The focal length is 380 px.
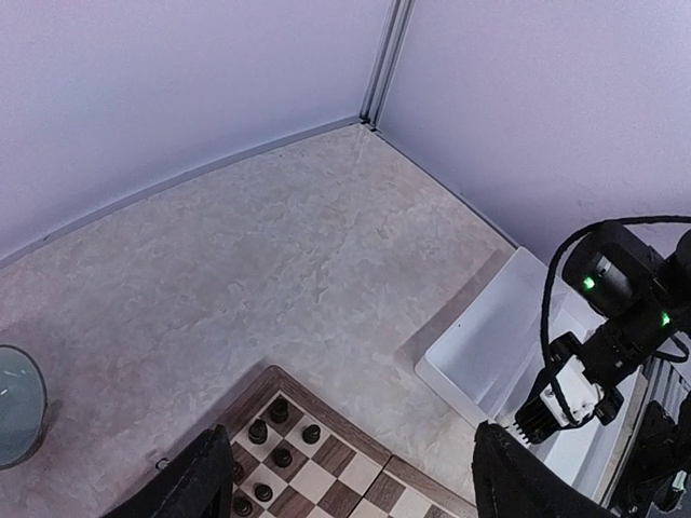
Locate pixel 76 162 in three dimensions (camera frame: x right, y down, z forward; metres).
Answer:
(-0.353, -0.127, 0.401)

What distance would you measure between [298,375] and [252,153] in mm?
395

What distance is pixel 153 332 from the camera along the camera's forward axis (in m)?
0.370

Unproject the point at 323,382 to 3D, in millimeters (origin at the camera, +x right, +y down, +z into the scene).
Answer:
(-24, 127, 380)

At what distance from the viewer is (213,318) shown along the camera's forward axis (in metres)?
0.398

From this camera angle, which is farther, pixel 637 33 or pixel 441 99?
pixel 441 99

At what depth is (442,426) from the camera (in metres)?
0.371

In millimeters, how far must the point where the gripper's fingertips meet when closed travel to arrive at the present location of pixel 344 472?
248

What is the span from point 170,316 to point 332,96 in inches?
19.46

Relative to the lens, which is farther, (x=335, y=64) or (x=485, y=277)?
(x=335, y=64)

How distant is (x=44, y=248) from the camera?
396 millimetres

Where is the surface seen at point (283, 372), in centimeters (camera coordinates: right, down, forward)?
(-6.1, 10.9, 35.2)

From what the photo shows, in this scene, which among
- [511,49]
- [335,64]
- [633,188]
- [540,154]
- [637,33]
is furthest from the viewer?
[335,64]

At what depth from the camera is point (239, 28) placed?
44.0cm

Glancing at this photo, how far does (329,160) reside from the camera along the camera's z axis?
2.031 ft

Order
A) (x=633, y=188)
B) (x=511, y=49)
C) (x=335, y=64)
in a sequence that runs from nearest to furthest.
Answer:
(x=633, y=188), (x=511, y=49), (x=335, y=64)

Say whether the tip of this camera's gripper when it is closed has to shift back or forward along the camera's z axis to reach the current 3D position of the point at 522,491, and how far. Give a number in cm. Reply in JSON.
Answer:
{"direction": "back", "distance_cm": 3.2}

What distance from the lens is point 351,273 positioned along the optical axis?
0.478 meters

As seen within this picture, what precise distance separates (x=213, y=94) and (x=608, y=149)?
1.934ft

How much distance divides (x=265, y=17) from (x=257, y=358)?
0.448 m

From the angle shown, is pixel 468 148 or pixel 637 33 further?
pixel 468 148

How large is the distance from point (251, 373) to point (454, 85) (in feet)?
1.856

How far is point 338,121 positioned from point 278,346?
0.502m

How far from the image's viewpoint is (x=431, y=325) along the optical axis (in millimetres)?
452

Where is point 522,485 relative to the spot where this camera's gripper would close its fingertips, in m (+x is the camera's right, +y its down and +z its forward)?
(0.035, -0.005, -0.031)

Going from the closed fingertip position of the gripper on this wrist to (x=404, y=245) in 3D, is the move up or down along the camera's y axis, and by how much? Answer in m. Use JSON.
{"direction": "up", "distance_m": 0.070}

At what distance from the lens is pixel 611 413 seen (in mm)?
282
